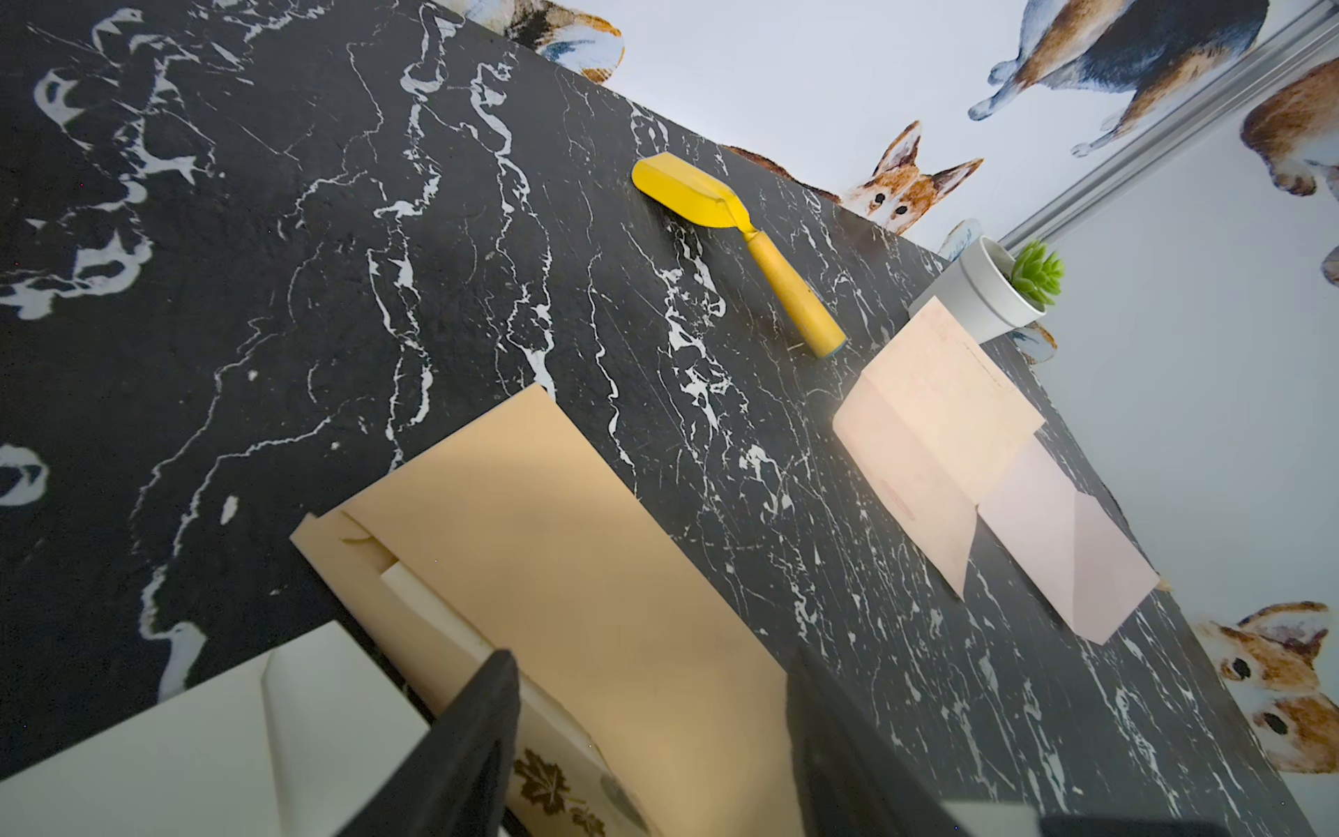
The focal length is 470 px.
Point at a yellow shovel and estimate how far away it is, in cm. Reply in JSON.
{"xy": [667, 178], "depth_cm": 33.8}
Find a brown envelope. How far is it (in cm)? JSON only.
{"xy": [509, 515], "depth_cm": 18.5}
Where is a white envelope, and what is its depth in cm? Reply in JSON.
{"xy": [272, 751], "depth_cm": 12.2}
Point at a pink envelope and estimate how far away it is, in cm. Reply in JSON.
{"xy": [1053, 527], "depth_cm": 43.4}
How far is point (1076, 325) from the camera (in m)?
0.635
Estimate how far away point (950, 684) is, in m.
0.271
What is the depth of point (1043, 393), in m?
0.615
